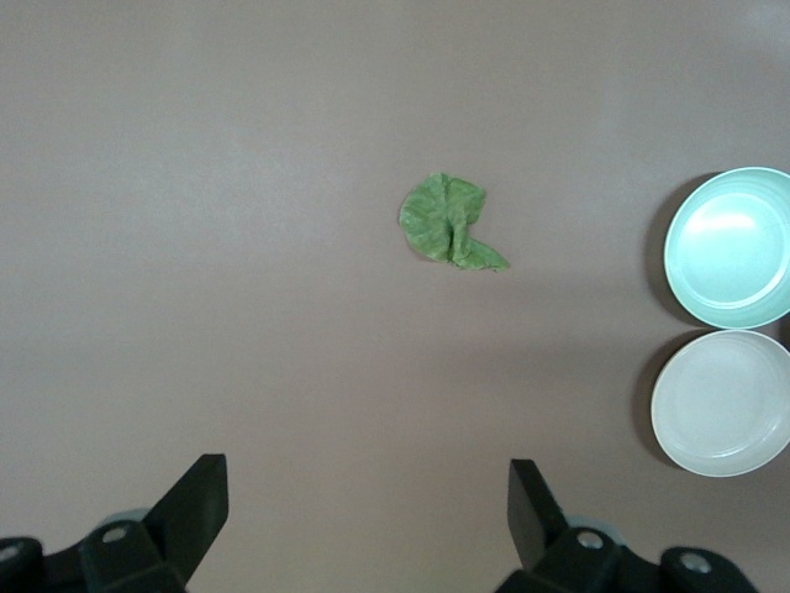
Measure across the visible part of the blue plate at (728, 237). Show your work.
Physical span: about 19.2 cm
Edge pixels: (727, 172), (727, 328)
Span in the image = 328 - 172 = 156 px
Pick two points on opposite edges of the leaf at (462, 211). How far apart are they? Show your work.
Physical span: about 9.9 cm
Edge pixels: (446, 261), (472, 185)
Span in the image = sqrt((472 - 446)^2 + (261 - 185)^2) = 80 px
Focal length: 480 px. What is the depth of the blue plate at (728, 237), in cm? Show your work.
Distance = focal length * physical span / span in the image = 480 * 19.2 / 156 = 59.1 cm
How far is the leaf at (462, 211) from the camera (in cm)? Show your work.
Distance = focal length * physical span / span in the image = 480 * 9.9 / 80 = 59.4 cm
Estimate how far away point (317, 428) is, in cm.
63.6
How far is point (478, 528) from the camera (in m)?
0.656
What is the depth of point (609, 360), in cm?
62.6
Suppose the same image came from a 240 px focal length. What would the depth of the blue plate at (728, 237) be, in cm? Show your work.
Distance = focal length * physical span / span in the image = 240 * 19.2 / 156 = 29.5 cm
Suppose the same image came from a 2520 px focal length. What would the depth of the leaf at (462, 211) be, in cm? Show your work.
Distance = focal length * physical span / span in the image = 2520 * 9.9 / 80 = 311.9 cm
